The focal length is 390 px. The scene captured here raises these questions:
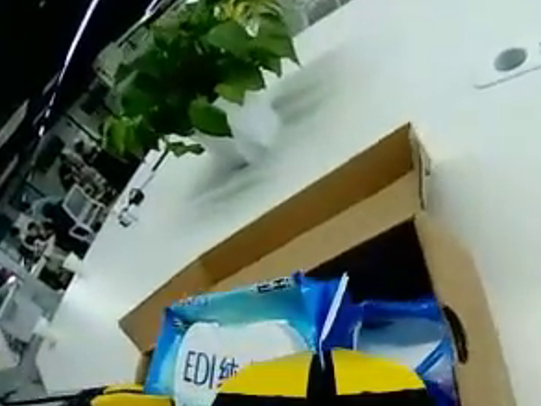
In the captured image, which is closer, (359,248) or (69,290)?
(359,248)

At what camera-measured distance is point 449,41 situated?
446mm

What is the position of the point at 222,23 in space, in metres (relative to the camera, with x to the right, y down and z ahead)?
(-0.076, -0.261, 0.523)

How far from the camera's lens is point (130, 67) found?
522mm

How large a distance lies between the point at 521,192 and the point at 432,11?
0.427 m

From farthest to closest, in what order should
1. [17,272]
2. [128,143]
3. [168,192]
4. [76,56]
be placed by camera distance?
[76,56], [17,272], [168,192], [128,143]

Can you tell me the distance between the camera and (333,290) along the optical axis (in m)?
0.137

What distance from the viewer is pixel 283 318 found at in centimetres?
14.8

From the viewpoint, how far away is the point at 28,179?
17.755 ft

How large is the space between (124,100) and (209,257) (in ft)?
0.928

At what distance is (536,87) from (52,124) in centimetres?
661.9

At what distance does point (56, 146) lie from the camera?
18.351 ft

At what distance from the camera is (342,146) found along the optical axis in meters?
0.490

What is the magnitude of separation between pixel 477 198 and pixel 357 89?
0.327 m

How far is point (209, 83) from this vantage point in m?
0.562

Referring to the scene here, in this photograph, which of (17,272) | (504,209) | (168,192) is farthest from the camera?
(17,272)

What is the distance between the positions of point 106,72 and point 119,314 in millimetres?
5919

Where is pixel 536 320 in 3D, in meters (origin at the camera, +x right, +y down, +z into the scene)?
(0.157, 0.074, 0.187)

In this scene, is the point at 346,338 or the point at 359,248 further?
the point at 359,248

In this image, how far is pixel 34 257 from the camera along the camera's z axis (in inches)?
200.94

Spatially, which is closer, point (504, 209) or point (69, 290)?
point (504, 209)

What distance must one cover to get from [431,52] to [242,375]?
497mm

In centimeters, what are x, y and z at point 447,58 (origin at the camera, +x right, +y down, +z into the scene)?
(21.8, -18.2, 42.6)
